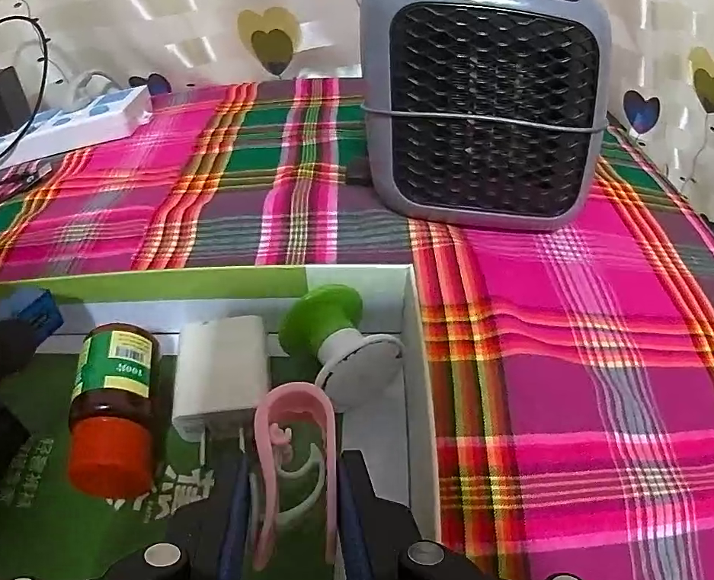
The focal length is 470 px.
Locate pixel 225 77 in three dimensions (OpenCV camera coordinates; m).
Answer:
(-0.125, -0.220, 0.431)

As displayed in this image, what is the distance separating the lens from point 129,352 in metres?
0.141

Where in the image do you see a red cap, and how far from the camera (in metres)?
[110,458], 0.115 metres

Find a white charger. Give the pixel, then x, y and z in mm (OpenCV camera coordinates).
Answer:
(222,377), at (-43, 28, 146)

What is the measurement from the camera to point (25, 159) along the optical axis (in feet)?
1.146

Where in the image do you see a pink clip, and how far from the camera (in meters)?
[297,395], 0.122 meters

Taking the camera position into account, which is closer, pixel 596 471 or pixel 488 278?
pixel 596 471

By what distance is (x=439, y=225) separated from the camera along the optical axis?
0.235 m

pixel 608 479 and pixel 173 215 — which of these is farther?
pixel 173 215

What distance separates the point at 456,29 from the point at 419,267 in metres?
0.109

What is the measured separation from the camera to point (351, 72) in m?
0.432

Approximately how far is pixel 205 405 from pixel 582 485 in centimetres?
12.9

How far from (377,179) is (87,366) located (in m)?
0.159

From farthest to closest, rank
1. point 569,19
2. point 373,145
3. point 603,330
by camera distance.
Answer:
point 373,145, point 603,330, point 569,19

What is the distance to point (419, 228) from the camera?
0.758ft

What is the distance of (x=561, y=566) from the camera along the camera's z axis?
117 millimetres

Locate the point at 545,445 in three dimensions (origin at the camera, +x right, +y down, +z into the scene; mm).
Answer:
(67, 52, 148)

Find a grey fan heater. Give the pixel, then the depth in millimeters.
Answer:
(481, 95), 188 millimeters

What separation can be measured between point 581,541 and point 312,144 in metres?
0.285

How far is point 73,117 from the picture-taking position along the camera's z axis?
0.350 meters

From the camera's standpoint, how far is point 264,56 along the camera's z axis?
41.9 cm
